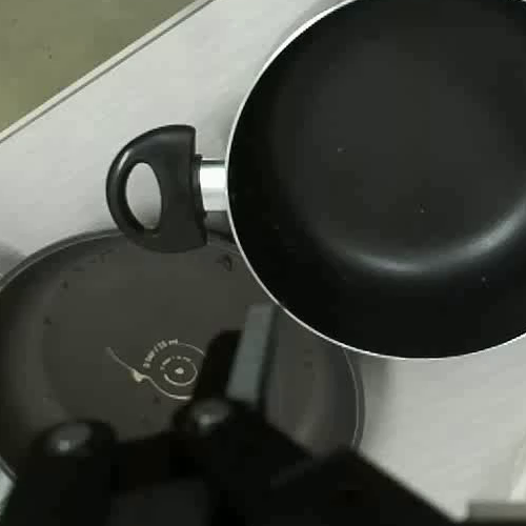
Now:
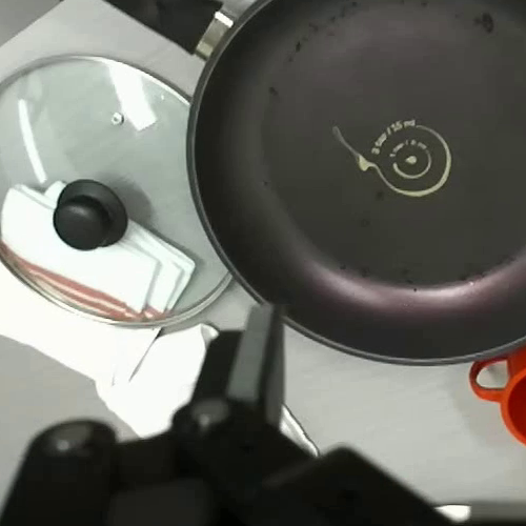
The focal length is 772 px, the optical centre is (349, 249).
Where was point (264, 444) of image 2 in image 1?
on the gripper
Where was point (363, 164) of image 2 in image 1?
[137, 376]
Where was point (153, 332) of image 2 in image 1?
out of view
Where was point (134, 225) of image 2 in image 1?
out of view
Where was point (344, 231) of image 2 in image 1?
[128, 432]
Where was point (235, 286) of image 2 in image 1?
hidden
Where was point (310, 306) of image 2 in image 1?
hidden
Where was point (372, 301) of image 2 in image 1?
hidden
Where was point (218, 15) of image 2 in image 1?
out of view
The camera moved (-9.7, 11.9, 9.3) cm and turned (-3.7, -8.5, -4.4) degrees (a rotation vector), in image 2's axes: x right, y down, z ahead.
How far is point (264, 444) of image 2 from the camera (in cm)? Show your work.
In image 1: it moves with the camera, so can't triangulate
Estimated depth: about 10.8 cm
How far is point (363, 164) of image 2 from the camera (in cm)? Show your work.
In image 1: (137, 376)
Lens distortion: small
Corrected for the turn = (137, 376) rotated by (3.7, 8.5, 4.4) degrees = (250, 311)
Shift in y = 311 - 164 = 147 px
Pixels from centre = 311 - 249 = 62 px
Depth = (focal length * move down - pixels from centre * move ahead) / shift = (772 * 11.9 - 62 * 9.3) / 147 = (9186.8 - 576.6) / 147 = 8610.2 / 147 = 58.6 cm
